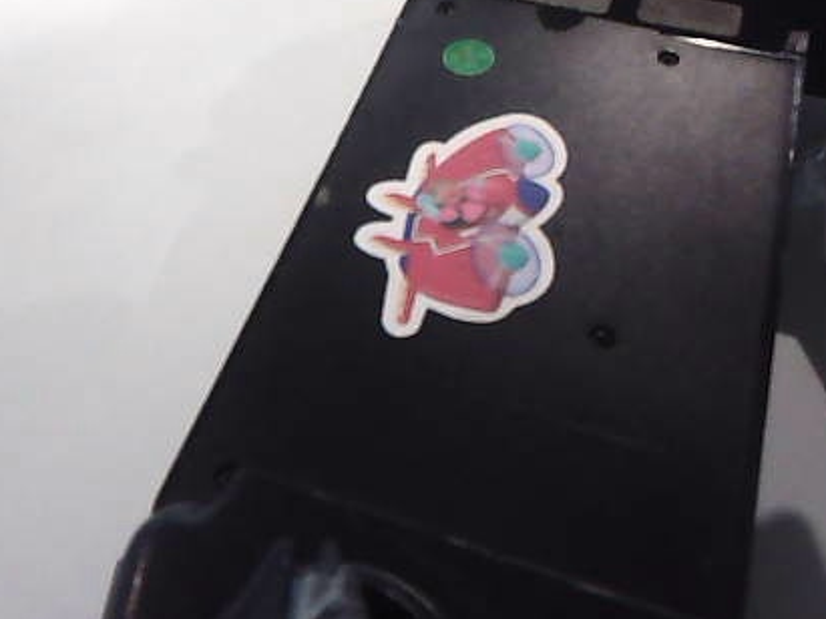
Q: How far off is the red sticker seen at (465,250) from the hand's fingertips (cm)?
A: Approximately 7 cm
